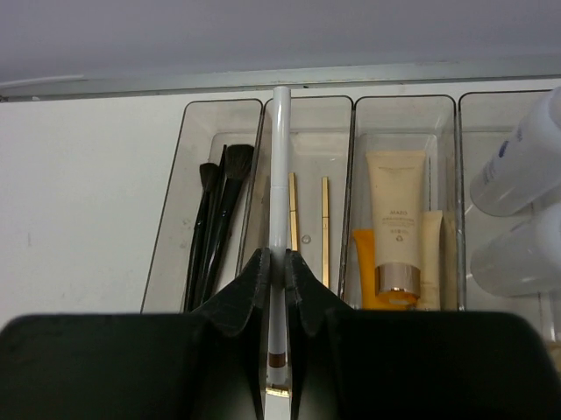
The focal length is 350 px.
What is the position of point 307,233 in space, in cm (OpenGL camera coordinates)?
(2.8, -2.3, -32.5)

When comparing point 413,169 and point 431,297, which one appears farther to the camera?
point 413,169

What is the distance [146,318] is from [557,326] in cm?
32.7

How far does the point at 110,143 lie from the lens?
1.364ft

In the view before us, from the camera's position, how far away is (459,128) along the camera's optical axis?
264mm

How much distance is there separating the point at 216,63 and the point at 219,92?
41 mm

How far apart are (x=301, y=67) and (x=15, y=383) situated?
41.7 cm

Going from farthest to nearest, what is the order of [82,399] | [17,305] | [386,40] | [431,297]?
1. [17,305]
2. [386,40]
3. [431,297]
4. [82,399]

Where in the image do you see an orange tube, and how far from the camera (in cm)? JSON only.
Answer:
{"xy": [364, 263], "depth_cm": 29.0}

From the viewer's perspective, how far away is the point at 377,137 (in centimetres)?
33.6

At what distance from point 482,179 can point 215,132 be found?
26.2cm

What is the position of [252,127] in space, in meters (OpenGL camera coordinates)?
(-0.025, 0.084, -0.354)

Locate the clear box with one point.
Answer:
(354, 157)

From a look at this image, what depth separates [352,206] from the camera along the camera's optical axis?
323 millimetres

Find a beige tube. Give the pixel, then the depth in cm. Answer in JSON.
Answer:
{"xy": [396, 211], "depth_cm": 27.8}

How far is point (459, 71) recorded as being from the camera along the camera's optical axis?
1.150 feet

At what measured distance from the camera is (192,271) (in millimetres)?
330

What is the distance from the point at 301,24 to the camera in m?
0.346

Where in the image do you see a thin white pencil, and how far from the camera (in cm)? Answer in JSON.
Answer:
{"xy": [280, 167], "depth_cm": 14.8}

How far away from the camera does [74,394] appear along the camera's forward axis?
29 mm

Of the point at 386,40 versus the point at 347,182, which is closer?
the point at 347,182
